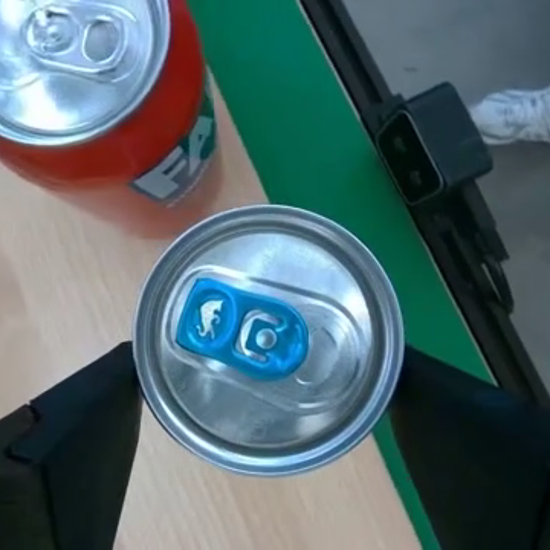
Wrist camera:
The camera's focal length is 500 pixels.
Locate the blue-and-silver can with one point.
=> [269, 336]
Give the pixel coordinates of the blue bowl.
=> not visible
